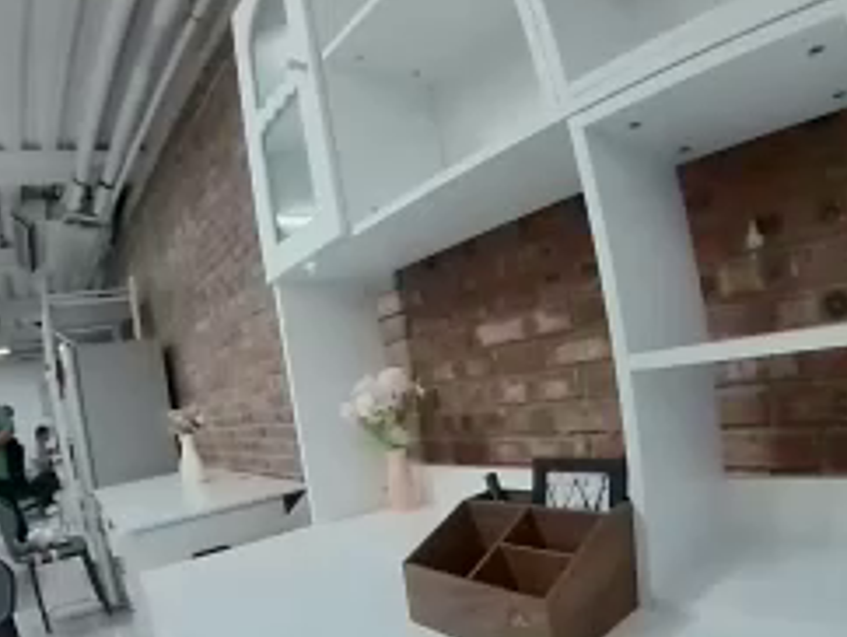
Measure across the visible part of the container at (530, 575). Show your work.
True span ≈ 23.4 cm
Edges: (407, 586), (635, 586)
Span in the image = 635 - 407 = 228 px
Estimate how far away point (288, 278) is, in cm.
105.2
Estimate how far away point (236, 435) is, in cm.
230.4
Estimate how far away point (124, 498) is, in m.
2.028
